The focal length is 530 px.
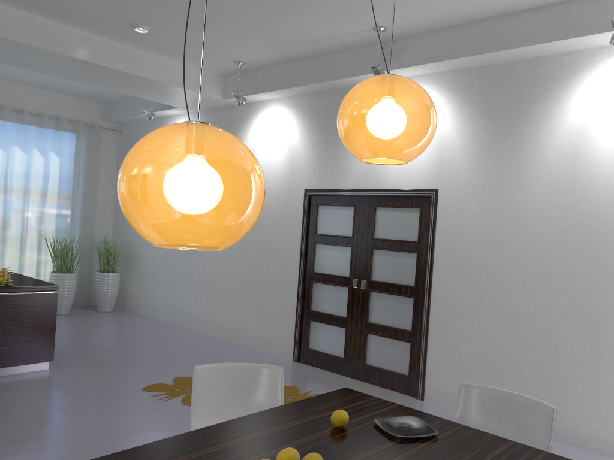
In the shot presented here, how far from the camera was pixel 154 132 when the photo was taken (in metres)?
1.23

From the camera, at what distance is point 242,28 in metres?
5.19

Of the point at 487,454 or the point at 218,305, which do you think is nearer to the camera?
the point at 487,454

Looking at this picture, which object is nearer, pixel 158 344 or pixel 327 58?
pixel 327 58

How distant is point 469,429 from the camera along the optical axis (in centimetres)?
227

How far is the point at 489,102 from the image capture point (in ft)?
15.9

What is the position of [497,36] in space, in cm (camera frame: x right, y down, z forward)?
(162, -164, 451)

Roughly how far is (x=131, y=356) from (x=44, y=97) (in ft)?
15.8

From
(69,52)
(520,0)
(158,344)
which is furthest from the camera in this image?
(158,344)

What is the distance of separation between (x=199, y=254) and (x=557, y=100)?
16.6ft

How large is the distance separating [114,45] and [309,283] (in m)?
3.43

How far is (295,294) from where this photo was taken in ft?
20.9

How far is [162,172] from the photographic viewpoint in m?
1.15

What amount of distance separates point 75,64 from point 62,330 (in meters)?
3.52

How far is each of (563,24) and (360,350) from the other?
359 cm

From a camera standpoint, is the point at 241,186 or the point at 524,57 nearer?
the point at 241,186

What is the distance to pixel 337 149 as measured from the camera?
603cm

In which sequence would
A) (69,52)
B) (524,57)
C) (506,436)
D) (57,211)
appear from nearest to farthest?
(506,436) → (524,57) → (69,52) → (57,211)

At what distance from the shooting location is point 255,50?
580 centimetres

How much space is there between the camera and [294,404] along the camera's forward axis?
96.2 inches

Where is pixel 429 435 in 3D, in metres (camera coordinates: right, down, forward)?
(0.49, 0.83, 2.14)

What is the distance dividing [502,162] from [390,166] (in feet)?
3.89

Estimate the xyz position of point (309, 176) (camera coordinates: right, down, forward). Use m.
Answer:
(0.02, -0.63, 6.30)
